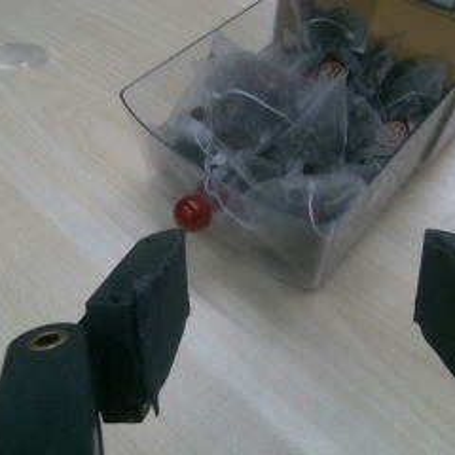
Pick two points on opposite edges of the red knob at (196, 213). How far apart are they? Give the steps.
Real size: about 1.7 cm
Edges: (181, 198), (207, 224)
Apparent size = sqrt((207 - 181)^2 + (224 - 198)^2) = 37 px
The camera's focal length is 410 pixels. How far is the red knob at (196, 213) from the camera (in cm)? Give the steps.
Distance = focal length * real size / apparent size = 410 * 1.7 / 37 = 18.8 cm
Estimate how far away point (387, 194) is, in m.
0.22
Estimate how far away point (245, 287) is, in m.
0.20
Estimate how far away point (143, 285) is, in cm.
7.2
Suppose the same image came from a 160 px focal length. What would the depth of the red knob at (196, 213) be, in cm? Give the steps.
Distance = focal length * real size / apparent size = 160 * 1.7 / 37 = 7.4 cm
